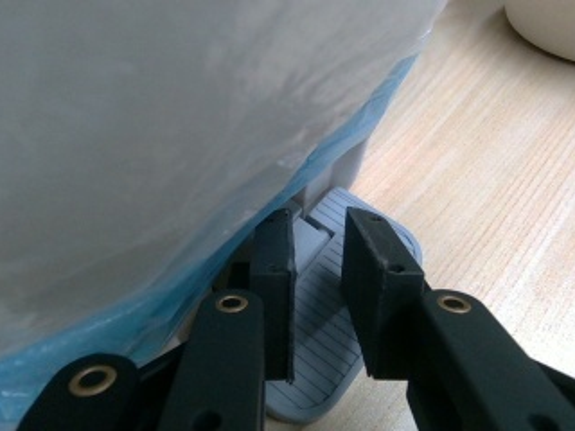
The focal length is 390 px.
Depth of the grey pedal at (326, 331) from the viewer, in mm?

102 mm

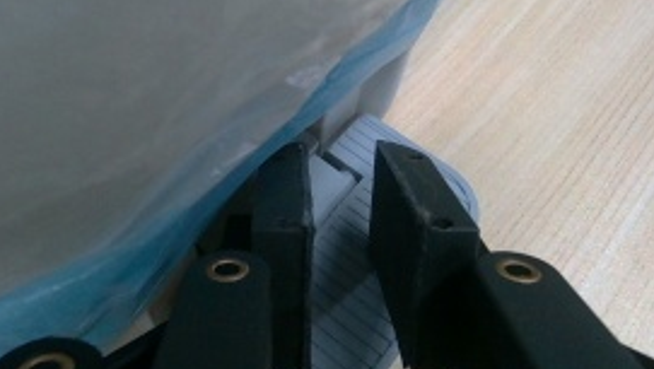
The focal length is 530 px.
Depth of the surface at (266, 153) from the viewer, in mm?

89 mm

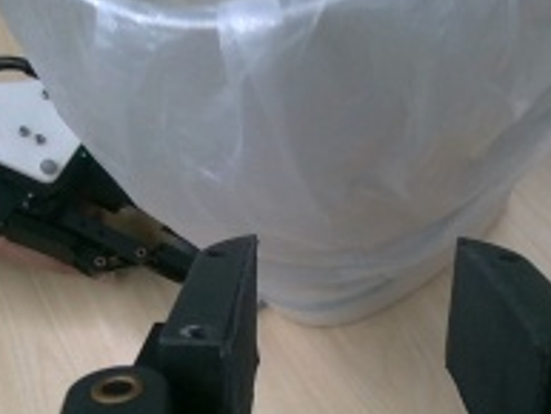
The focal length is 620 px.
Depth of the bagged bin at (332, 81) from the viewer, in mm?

151 mm

